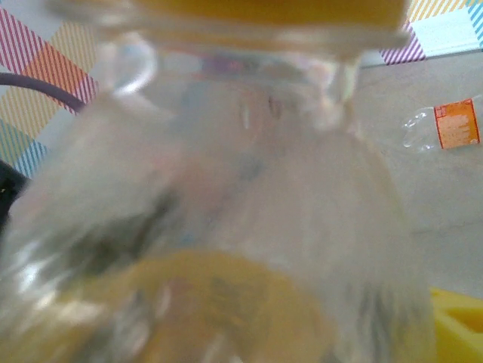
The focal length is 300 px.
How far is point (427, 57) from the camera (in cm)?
54.8
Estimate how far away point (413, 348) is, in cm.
7.5
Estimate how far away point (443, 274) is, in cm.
33.3
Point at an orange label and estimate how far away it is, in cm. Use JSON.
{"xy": [446, 129], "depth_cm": 38.0}
